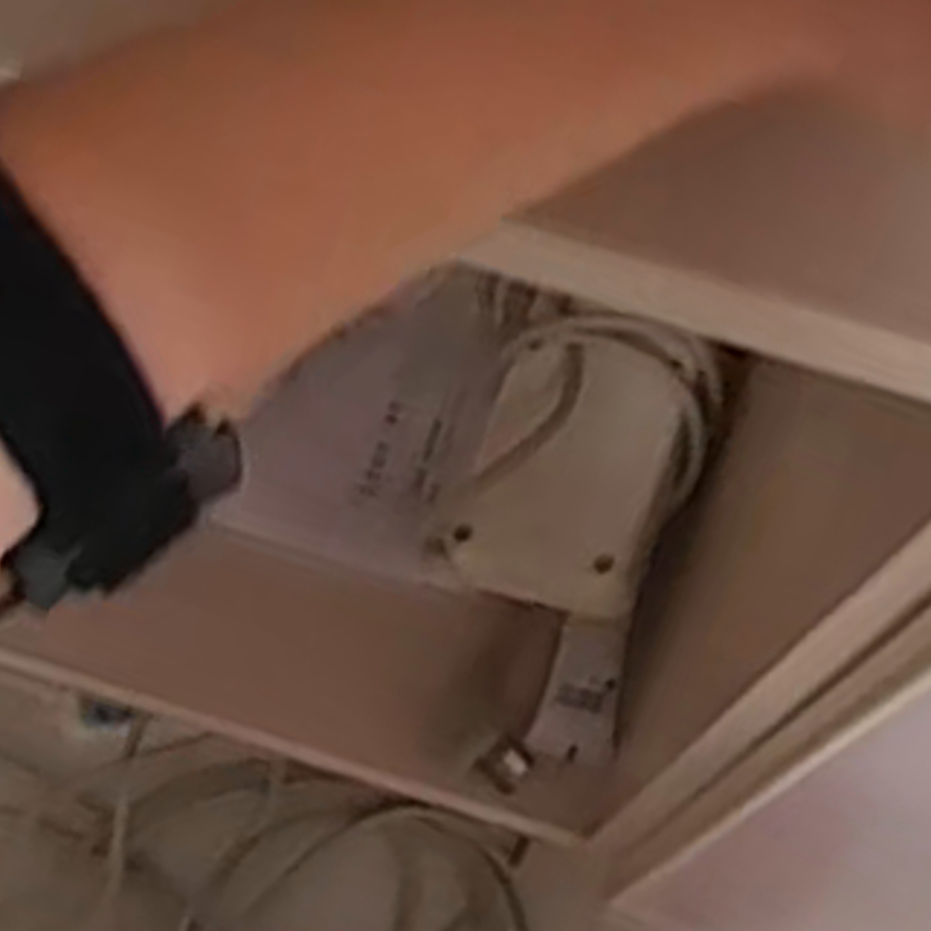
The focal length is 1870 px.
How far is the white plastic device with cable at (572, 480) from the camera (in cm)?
76.0
